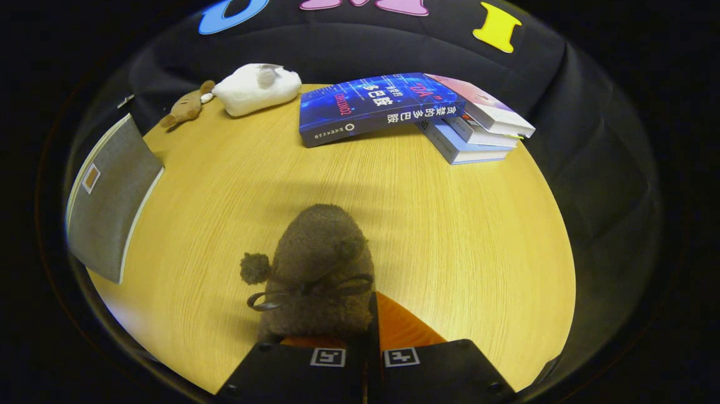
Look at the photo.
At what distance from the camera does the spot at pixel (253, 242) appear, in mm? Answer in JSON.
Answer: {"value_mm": 204}
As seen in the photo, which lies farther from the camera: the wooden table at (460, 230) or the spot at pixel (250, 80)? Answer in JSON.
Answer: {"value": "spot at pixel (250, 80)"}
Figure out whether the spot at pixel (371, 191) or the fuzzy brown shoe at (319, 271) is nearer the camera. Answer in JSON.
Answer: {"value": "fuzzy brown shoe at (319, 271)"}
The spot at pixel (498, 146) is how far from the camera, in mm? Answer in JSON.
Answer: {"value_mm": 307}
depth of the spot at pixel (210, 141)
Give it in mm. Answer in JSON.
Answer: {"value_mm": 314}
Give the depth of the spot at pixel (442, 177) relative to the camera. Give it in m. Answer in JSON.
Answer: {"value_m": 0.288}
